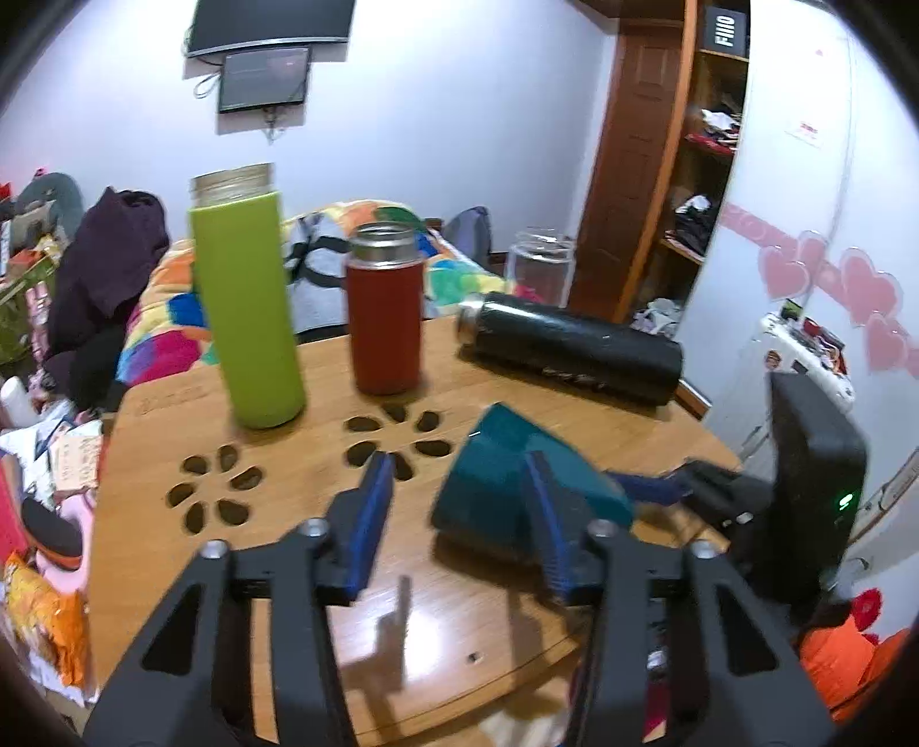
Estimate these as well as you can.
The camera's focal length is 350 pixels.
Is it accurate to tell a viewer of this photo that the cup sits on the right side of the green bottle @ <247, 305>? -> yes
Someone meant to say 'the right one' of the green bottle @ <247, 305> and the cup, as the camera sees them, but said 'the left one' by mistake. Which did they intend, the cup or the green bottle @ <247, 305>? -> the cup
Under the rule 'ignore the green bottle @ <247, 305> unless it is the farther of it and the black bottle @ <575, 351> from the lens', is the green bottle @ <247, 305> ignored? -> yes
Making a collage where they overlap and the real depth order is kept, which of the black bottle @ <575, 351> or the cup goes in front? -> the cup
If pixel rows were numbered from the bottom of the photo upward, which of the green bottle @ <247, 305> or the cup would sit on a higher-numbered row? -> the green bottle
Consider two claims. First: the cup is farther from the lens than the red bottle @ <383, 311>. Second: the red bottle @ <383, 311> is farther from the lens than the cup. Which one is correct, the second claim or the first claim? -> the second claim
